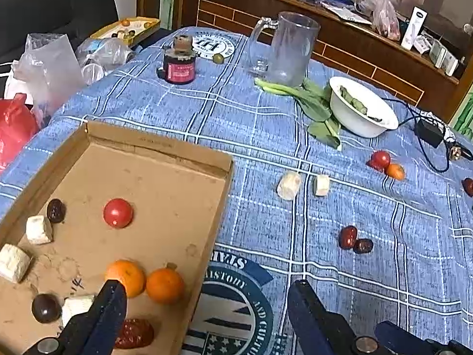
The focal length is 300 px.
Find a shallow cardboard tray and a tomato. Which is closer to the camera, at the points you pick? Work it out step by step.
Shallow cardboard tray: at (160, 155), depth ≈ 37.6 cm
Tomato: at (117, 212), depth ≈ 29.3 cm
Compare the depths: 29.3 < 37.6
Answer: tomato
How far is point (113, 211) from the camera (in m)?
0.29
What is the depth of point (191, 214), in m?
0.34
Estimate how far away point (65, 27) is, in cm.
94.7
